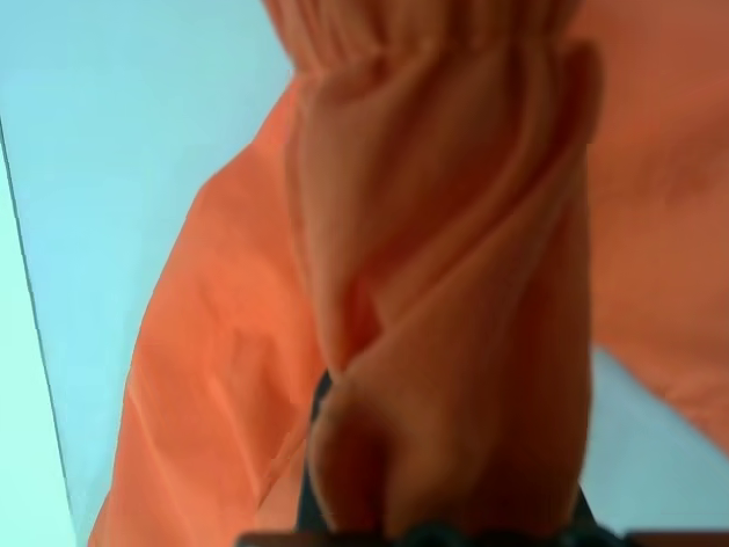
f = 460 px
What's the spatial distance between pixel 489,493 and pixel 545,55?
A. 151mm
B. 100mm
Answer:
B.
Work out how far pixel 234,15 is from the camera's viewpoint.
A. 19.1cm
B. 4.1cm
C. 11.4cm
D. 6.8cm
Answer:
A.
